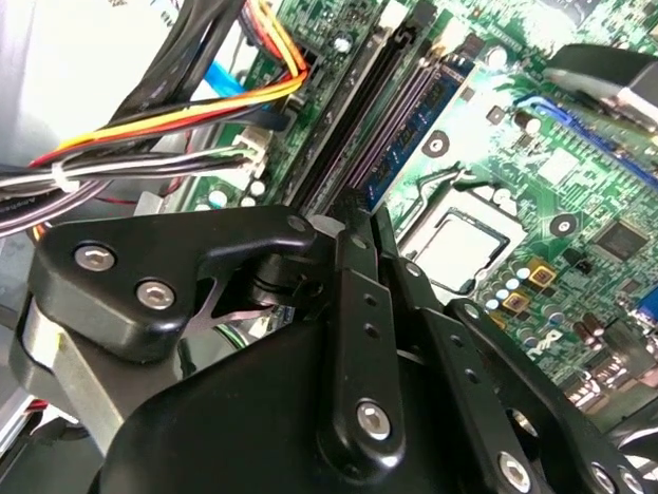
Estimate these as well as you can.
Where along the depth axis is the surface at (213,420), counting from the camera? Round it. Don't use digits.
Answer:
six centimetres
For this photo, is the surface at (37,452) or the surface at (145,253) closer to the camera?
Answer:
the surface at (145,253)
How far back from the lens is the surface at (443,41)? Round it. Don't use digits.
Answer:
fourteen centimetres
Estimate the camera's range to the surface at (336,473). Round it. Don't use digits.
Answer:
six centimetres
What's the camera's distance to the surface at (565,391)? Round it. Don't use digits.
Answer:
twenty-five centimetres
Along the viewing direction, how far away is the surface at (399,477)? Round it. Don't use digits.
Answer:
seven centimetres
